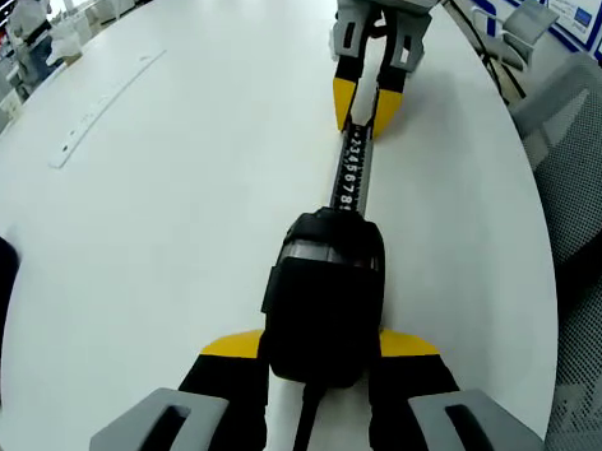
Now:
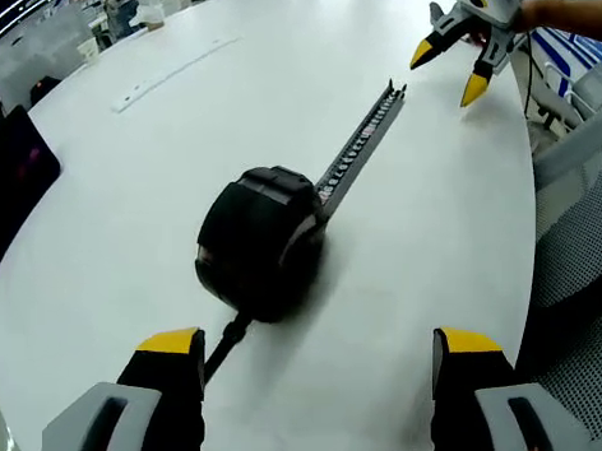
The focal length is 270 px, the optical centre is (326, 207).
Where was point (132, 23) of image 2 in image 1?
[49, 62]
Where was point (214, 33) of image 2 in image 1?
[138, 50]
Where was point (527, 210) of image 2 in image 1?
[521, 170]
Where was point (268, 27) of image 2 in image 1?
[195, 30]
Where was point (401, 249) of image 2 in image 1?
[433, 245]
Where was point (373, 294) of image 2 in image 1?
[425, 301]
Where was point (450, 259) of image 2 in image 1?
[477, 240]
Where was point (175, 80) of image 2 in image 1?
[111, 114]
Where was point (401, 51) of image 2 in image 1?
hidden
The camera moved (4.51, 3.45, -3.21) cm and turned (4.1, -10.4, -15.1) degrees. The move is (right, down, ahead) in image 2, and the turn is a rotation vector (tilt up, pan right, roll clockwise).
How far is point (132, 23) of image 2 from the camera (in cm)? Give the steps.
Match in image 1: (49, 62)
Lens distortion: too large to triangulate
Depth by eye ~ 54.1 cm
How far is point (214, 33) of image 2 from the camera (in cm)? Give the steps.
Match in image 1: (138, 50)
Lens distortion: too large to triangulate
Depth by eye ~ 51.2 cm
